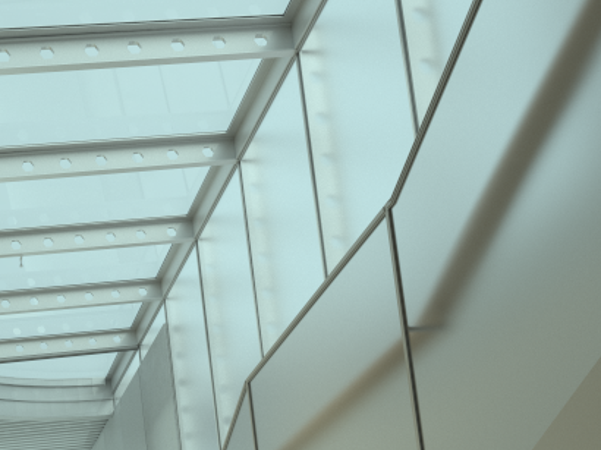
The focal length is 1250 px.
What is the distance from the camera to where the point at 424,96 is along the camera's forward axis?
7.27 metres

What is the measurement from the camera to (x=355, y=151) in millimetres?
8271

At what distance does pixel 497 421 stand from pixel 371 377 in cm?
78

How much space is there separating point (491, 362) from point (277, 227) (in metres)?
7.02

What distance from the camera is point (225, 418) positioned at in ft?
37.5

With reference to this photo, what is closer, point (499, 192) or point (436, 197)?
point (499, 192)

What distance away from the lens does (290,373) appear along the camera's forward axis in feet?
14.0

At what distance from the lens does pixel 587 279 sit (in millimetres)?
2503

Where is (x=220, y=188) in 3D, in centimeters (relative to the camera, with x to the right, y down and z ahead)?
(-70, -30, 1139)

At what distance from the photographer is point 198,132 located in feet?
35.4

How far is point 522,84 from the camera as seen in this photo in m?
2.79

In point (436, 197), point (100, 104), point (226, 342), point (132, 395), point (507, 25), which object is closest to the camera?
point (507, 25)

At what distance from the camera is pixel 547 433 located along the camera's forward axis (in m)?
2.57

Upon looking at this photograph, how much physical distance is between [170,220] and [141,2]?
152 inches

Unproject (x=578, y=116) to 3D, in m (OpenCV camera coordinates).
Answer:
(0.52, -0.19, 2.57)

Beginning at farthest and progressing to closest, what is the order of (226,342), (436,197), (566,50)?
(226,342), (436,197), (566,50)

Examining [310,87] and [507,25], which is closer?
[507,25]

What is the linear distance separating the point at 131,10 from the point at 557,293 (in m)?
6.64

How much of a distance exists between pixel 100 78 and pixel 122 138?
104 cm

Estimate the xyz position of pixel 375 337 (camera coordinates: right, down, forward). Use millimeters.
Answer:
(211, 309, 3539)

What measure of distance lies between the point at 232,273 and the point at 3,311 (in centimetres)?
339

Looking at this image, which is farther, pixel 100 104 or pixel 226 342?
pixel 226 342

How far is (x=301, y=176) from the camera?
9.31m
